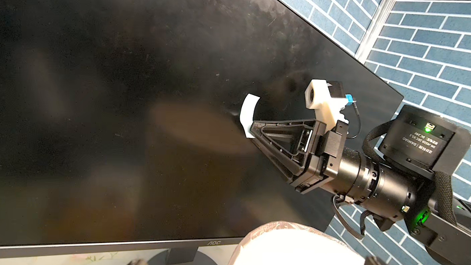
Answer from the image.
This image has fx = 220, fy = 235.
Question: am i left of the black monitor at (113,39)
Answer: No

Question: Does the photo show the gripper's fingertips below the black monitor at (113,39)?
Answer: Yes

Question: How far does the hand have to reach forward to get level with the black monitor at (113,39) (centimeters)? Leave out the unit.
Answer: 16.2

